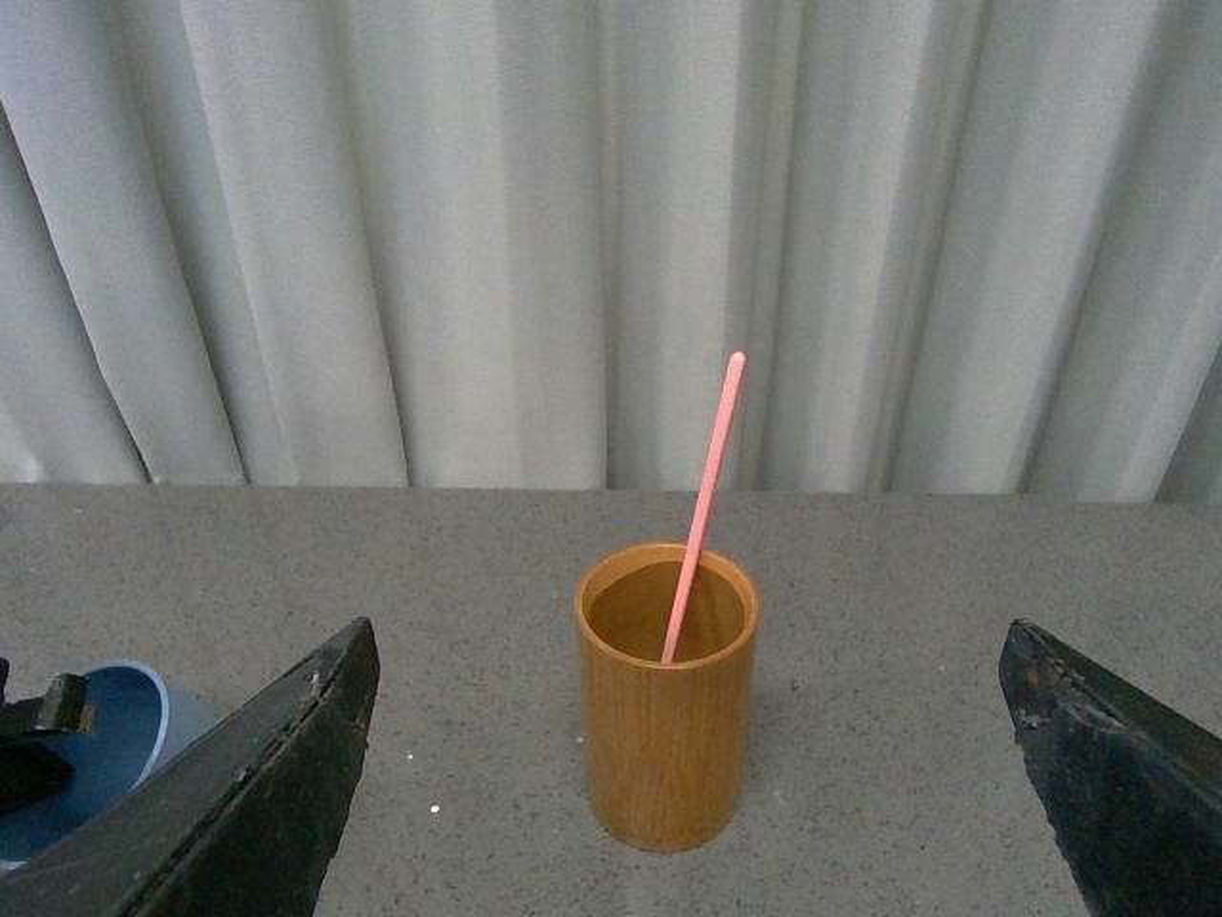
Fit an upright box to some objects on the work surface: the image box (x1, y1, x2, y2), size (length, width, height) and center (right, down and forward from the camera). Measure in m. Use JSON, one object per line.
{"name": "brown cup", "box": [577, 543, 760, 852], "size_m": [0.078, 0.075, 0.129], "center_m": [0.025, 0.121, 0.366]}

